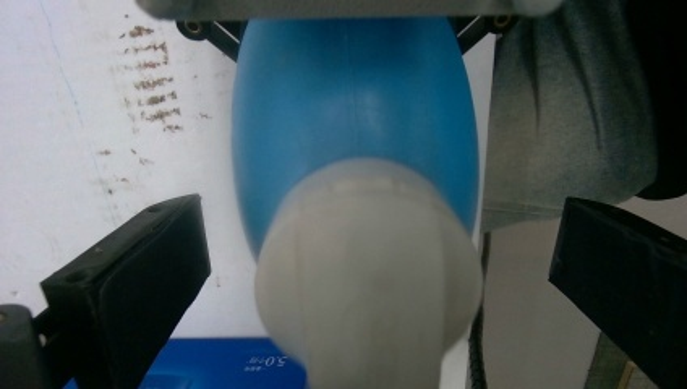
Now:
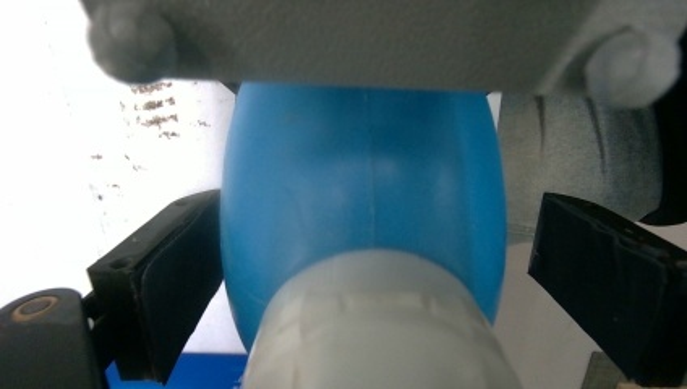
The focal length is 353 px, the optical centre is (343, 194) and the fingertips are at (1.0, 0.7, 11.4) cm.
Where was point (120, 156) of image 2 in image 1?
[127, 150]
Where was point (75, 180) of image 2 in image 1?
[83, 176]
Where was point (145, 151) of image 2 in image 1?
[150, 145]
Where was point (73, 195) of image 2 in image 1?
[83, 190]
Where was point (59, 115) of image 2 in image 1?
[66, 114]
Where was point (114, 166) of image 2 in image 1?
[121, 160]
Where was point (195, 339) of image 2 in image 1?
[202, 325]
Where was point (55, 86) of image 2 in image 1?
[61, 86]
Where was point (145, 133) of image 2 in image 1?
[150, 128]
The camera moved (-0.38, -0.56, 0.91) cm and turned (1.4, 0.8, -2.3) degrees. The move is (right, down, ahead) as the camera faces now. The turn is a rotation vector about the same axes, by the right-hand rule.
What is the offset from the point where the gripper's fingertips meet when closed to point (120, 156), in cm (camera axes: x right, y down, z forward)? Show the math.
In image 1: (127, 150)
Lens distortion: small
With the camera's turn undone = (127, 150) rotated by (-1.4, -0.8, 2.3) degrees = (123, 150)
Disparity in y = 150 − 156 = -6 px, too small to triangulate
Depth ≈ 25.4 cm
Right of the camera ≈ -16.2 cm
Down from the camera ≈ -2.8 cm
Offset = (right, down, depth) − fingertips = (-16.2, -2.8, 25.4) − (1.0, 0.7, 11.4) = (-17.2, -3.5, 14.0) cm
Would closing now pinch that exact spot? no
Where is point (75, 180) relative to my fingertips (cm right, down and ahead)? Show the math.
In image 1: (83, 176)
Lens distortion: small
With the camera's turn undone = (83, 176) rotated by (-1.4, -0.8, 2.3) degrees = (76, 174)
Disparity in y = 174 − 180 = -6 px, too small to triangulate
Depth ≈ 26.1 cm
Right of the camera ≈ -20.1 cm
Down from the camera ≈ -1.1 cm
Offset = (right, down, depth) − fingertips = (-20.1, -1.1, 26.1) − (1.0, 0.7, 11.4) = (-21.1, -1.8, 14.7) cm
Would closing now pinch that exact spot? no
